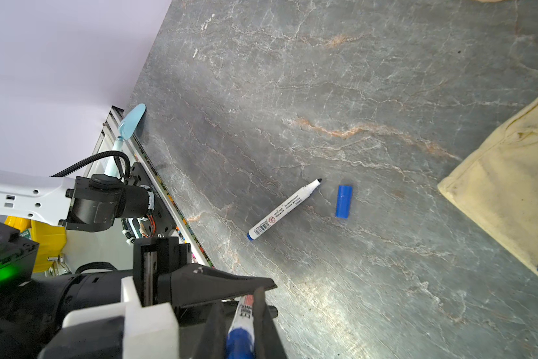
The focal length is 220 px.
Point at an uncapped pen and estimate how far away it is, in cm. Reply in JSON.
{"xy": [285, 208], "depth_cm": 28.1}
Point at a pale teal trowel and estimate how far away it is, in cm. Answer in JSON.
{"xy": [130, 118], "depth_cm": 51.8}
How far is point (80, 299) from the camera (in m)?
0.17
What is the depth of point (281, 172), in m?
0.30
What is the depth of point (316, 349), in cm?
25.8
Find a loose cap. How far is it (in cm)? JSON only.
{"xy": [344, 201], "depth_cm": 24.3}
